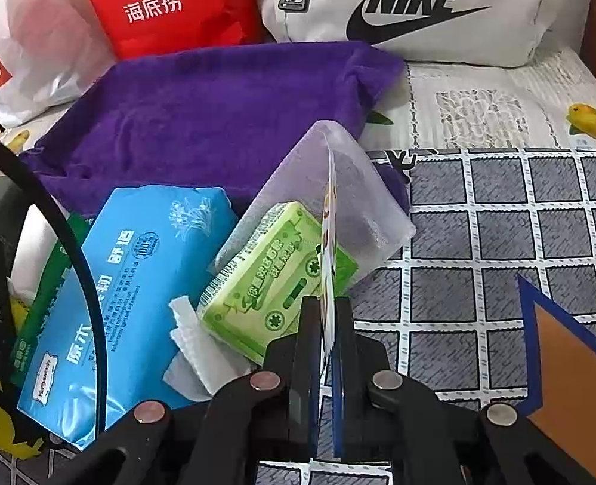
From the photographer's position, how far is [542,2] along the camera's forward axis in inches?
10.02

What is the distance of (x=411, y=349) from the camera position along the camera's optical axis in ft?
0.601

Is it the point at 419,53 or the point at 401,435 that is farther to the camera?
the point at 419,53

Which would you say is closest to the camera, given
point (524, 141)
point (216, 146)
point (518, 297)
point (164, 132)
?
point (518, 297)

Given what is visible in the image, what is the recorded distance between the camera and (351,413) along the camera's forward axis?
0.073 meters

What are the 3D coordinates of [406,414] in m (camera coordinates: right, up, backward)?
(0.022, -0.036, -0.069)

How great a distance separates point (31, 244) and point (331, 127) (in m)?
0.224

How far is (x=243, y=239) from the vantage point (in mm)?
191

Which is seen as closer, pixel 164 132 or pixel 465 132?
pixel 465 132

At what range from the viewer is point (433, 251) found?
21.2 cm

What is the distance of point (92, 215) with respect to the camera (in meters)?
0.284

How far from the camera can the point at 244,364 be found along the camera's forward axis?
0.178 m

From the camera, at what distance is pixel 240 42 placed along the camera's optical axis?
38.9cm

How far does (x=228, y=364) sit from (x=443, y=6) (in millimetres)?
346

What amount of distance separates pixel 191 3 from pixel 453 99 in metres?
0.314

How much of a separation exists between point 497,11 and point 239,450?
0.393 meters

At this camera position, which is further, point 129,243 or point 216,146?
point 216,146

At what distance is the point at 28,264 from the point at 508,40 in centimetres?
47.1

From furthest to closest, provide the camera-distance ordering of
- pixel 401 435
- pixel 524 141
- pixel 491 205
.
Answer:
pixel 524 141 → pixel 491 205 → pixel 401 435

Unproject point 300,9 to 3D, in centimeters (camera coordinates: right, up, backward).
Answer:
(-0.1, 23.1, -31.4)

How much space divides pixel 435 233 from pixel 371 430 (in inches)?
6.64

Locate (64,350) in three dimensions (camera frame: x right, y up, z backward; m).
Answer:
(-0.118, -0.056, -0.153)

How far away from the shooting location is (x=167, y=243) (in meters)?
0.179
